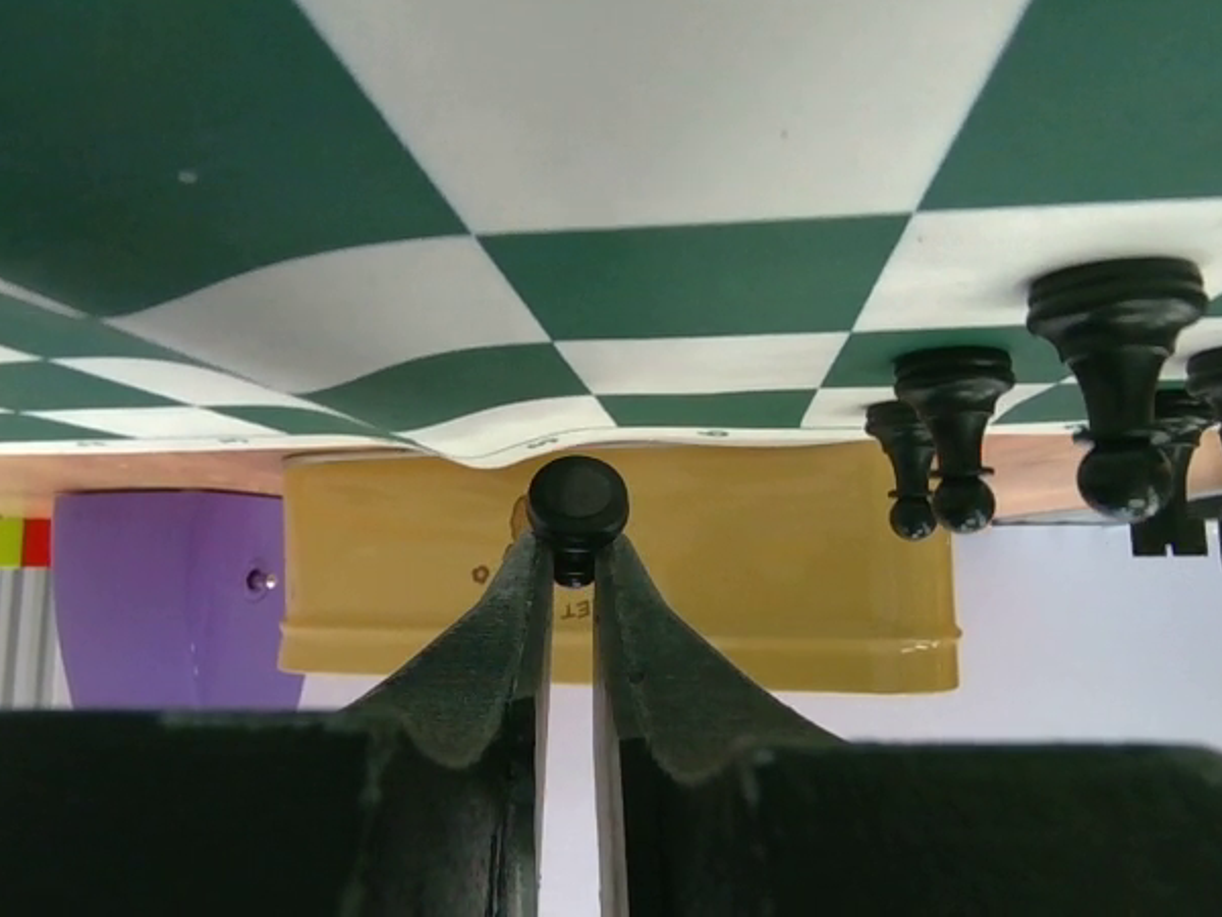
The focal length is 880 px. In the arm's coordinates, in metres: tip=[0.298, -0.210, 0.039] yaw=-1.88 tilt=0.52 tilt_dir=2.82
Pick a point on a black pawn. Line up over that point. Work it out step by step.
Black pawn: pixel (577, 496)
Going straight down, the gripper lands at: (578, 402)
Error right in the picture ≈ -0.001 m
Error up in the picture ≈ 0.022 m, ignoring height (the point only appears below the landing spot because of the viewpoint)
Picture right, in the arm's axes = (cos(yaw), sin(yaw)) = (cos(-1.88), sin(-1.88)) = (-0.304, -0.953)
Picture up, in the arm's axes = (-sin(yaw), cos(yaw)) = (0.953, -0.304)
Move = error right × picture right + error up × picture up = -0.001 × (-0.304, -0.953) + 0.022 × (0.953, -0.304) = (0.021, -0.006) m
New position = tip + move = (0.298, -0.210) + (0.021, -0.006) = (0.319, -0.216) m
Length of the move = √(0.021² + (-0.006)²) = 0.022 m
Lined up to begin with (within 0.02 m)? 0.022 ≥ 0.02, so no
